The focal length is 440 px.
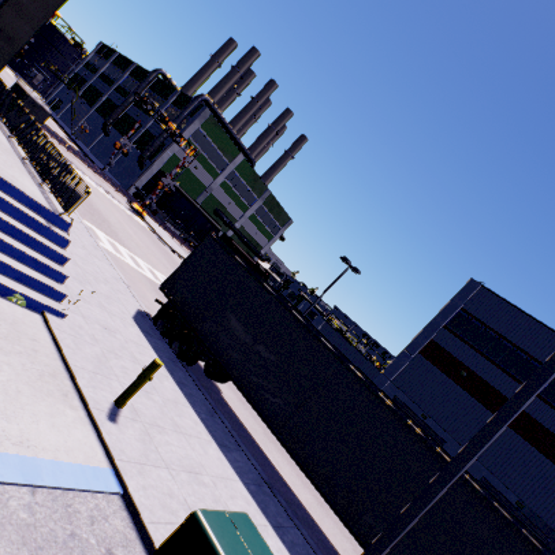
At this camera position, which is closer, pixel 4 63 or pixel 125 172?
pixel 4 63

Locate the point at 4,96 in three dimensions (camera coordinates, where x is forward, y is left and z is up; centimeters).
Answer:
(1831, 1008, 658)

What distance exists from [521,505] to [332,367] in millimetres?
21542

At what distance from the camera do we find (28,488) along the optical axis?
5.41 metres

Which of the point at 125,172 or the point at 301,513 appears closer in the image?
the point at 301,513

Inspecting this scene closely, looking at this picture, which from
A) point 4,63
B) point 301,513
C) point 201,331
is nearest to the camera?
point 301,513

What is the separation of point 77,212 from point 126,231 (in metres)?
9.55

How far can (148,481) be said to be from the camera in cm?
709

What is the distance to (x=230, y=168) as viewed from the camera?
218 ft

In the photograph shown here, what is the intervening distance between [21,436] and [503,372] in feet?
97.5

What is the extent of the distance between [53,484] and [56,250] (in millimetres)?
6669

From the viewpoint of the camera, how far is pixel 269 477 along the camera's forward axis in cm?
1210

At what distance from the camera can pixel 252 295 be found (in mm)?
14044

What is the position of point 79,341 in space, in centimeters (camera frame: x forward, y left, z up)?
(991, 429, -146)

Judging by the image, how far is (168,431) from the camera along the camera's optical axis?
9.26 meters

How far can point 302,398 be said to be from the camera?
1141cm

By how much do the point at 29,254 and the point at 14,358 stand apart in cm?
333

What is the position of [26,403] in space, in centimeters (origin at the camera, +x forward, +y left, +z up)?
(680, 378, -196)

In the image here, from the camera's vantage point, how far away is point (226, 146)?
64558mm

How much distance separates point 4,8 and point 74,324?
1037cm

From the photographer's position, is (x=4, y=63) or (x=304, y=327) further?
(x=4, y=63)

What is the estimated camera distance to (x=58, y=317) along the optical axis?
10.1 m

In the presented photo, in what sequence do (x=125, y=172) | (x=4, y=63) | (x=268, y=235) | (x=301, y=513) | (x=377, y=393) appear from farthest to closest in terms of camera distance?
(x=268, y=235) > (x=125, y=172) > (x=4, y=63) > (x=301, y=513) > (x=377, y=393)
